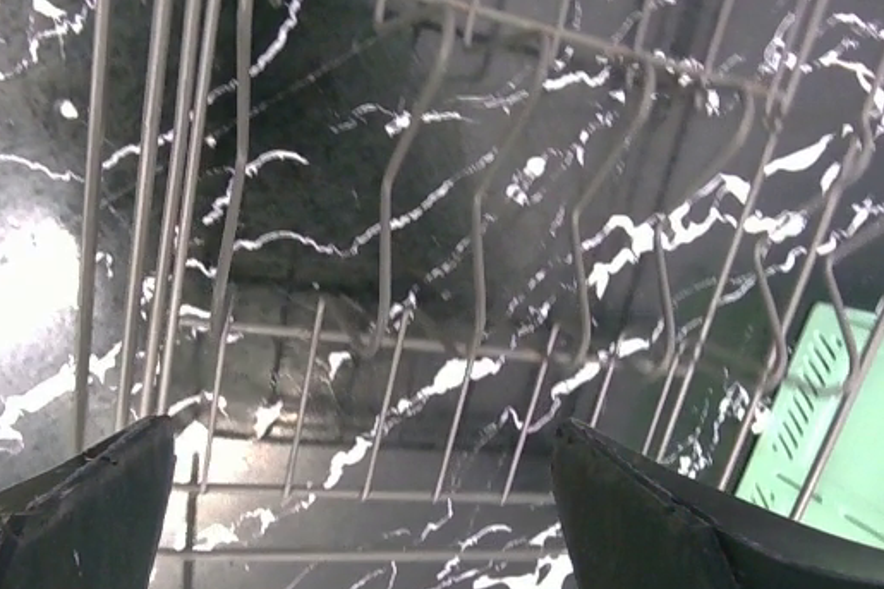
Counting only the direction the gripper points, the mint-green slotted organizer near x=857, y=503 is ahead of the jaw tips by 5.2 centimetres.
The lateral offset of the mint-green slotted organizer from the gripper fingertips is 21.7 centimetres to the right.
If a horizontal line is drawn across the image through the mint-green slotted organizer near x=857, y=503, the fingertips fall above it.
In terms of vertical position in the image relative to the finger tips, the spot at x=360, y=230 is further up.
